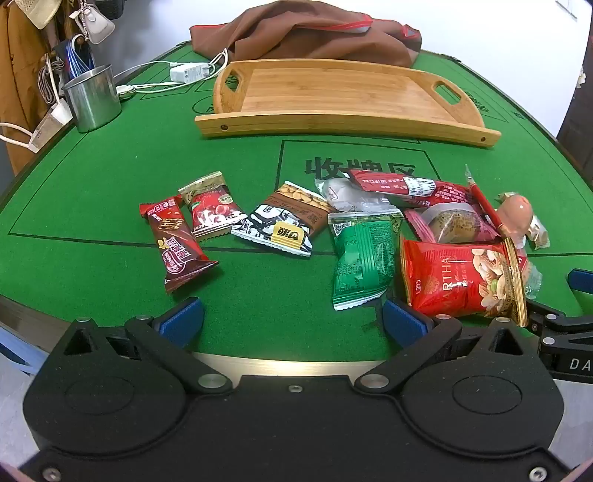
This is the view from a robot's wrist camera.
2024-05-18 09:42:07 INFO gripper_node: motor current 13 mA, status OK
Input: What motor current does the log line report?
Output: The log line reports a motor current of 13 mA.
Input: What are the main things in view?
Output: Snack packets, a tray, a cup, cables, brown fabric
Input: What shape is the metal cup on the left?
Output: Roughly cylindrical
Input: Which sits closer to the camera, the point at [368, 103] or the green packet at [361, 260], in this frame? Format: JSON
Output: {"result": "green packet at [361, 260]"}
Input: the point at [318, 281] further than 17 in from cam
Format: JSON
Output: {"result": false}
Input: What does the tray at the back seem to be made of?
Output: Wood or bamboo
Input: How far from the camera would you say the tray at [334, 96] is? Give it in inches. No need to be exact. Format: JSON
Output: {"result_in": 13}
